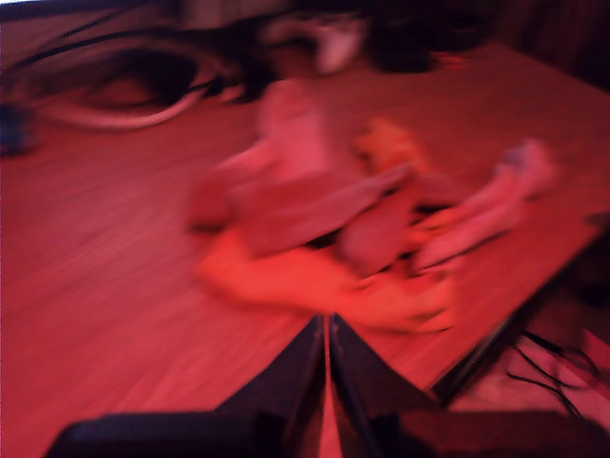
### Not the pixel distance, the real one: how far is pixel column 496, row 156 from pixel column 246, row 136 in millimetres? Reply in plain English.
Close to 302mm.

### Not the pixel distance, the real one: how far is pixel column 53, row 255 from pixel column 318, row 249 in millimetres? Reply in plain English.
Close to 221mm.

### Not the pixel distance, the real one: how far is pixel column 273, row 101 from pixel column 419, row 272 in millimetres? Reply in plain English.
Close to 282mm.

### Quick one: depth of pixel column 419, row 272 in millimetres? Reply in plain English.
I'd say 372mm.

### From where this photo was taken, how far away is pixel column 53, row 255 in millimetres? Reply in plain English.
Pixel column 53, row 255 sits about 357mm away.

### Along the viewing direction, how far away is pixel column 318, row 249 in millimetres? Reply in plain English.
It's about 384mm away.

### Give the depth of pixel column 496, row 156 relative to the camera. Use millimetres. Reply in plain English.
It's 526mm away.

